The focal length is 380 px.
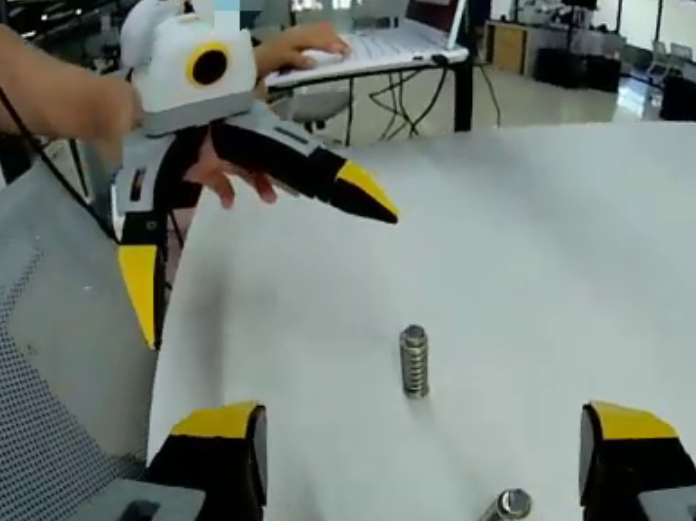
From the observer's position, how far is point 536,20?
161.10 inches

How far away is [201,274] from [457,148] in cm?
39.7

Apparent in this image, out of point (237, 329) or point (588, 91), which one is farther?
point (588, 91)

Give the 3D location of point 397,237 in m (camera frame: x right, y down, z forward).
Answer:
(0.048, -0.023, 0.371)

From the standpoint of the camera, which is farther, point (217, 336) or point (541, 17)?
point (541, 17)

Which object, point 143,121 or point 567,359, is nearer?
point 143,121

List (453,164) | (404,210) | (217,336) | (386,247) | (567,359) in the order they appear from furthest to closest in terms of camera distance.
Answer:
(453,164), (404,210), (386,247), (217,336), (567,359)

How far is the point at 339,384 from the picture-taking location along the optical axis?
0.243 meters

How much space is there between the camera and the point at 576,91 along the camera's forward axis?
3.834m

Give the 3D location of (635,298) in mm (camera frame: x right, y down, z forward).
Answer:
(241, 35, 257)

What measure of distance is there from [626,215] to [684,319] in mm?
172

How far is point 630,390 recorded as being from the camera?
19.5 centimetres

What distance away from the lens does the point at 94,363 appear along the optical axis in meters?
0.231

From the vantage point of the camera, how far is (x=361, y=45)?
0.526 m

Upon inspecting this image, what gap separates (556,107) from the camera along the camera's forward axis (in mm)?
3143

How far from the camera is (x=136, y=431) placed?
0.765ft

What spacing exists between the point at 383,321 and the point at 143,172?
195 mm

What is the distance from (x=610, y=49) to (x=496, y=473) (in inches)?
222.56

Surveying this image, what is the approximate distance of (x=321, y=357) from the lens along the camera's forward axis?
26.3 centimetres

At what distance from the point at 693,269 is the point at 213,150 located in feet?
1.477

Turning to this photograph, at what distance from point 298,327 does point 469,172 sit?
313 mm

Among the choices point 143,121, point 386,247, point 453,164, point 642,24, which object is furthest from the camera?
point 642,24

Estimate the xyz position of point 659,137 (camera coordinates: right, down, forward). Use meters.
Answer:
(0.618, -0.249, 0.555)
